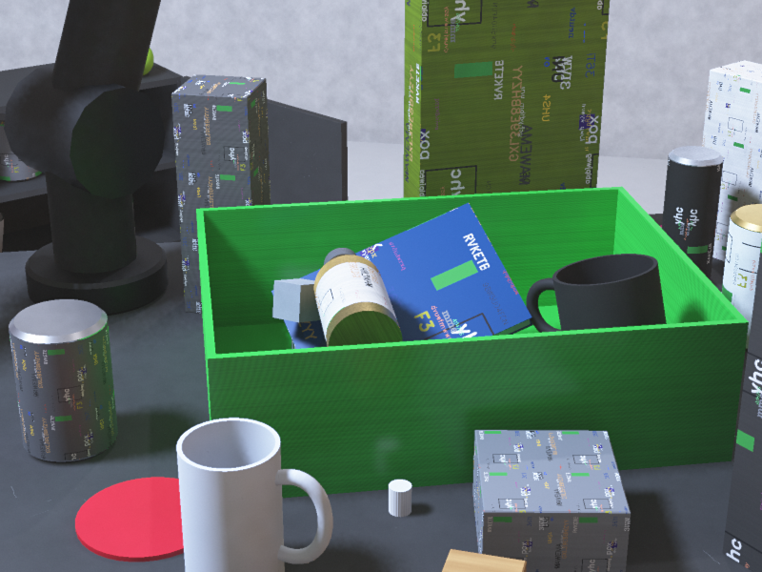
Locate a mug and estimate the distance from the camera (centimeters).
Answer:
(241, 500), 85.0 centimeters

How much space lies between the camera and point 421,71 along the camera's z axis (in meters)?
1.29

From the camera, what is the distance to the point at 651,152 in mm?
4477

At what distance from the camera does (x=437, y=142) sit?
1.33 m

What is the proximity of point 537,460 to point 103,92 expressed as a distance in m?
0.54

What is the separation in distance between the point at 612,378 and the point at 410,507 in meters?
0.18

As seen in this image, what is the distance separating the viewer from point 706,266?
134.3 cm

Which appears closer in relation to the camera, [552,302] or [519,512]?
[519,512]

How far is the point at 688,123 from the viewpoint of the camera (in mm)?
4415

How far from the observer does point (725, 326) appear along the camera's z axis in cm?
99.7

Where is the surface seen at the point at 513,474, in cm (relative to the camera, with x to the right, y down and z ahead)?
(9.2, 13.0, 92.6)

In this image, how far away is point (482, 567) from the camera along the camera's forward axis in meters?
0.84

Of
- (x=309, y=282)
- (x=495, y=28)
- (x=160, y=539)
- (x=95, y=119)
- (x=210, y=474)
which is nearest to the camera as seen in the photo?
(x=210, y=474)

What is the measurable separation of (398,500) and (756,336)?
0.922 feet

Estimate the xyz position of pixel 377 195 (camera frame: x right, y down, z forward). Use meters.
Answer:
(-0.010, -0.279, 4.158)

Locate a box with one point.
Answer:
(551, 500)

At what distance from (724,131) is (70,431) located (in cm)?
72.8

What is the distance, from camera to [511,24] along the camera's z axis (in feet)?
4.27

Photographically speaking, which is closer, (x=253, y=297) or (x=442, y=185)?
(x=253, y=297)
